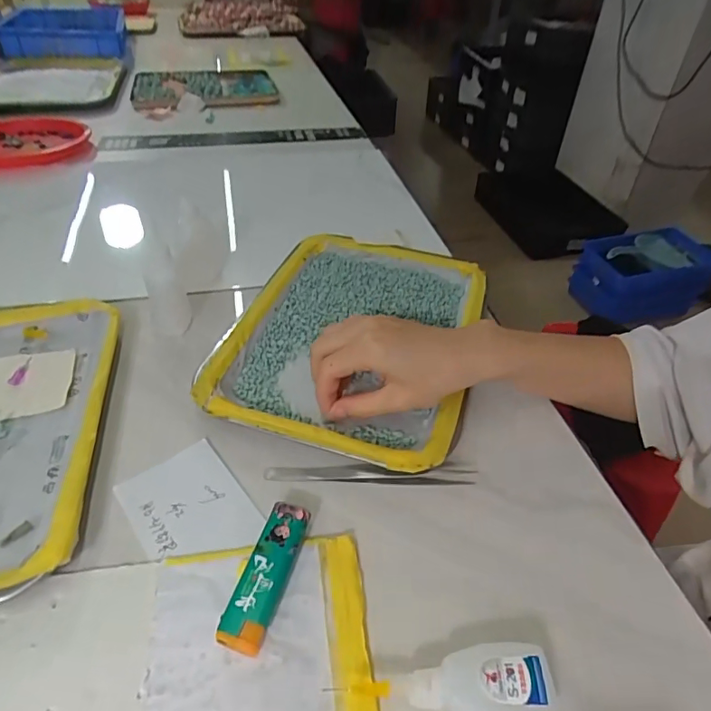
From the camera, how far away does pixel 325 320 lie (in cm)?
44.8

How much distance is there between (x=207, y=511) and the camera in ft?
1.040

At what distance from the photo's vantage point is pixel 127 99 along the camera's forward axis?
92.1 cm

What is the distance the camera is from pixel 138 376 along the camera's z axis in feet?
1.304

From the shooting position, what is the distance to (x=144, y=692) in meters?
0.242

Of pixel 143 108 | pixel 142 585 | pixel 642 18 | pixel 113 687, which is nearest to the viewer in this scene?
pixel 113 687

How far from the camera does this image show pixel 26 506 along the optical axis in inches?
12.41

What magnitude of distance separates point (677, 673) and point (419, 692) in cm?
13.5

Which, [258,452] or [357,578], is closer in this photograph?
[357,578]

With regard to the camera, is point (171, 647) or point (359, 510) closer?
point (171, 647)

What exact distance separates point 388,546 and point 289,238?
76.1 cm

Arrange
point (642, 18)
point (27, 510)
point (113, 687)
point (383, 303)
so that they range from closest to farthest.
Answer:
point (113, 687) → point (27, 510) → point (383, 303) → point (642, 18)

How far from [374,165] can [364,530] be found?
0.627m

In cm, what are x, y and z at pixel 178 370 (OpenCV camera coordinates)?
(-14.2, 1.2, 41.3)

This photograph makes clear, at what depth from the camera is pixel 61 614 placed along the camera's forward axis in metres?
0.267

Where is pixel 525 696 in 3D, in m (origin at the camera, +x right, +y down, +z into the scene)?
(0.076, 0.153, 0.230)

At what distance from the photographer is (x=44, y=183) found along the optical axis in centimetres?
67.9

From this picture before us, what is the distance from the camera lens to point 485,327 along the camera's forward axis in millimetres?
364

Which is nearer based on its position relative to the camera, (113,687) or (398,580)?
(113,687)

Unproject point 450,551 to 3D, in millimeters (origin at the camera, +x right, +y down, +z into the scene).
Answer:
(56, 117, 306)

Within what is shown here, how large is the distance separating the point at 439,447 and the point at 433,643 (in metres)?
0.115

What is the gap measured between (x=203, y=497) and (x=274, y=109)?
0.862 m

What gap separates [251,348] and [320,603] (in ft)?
0.686
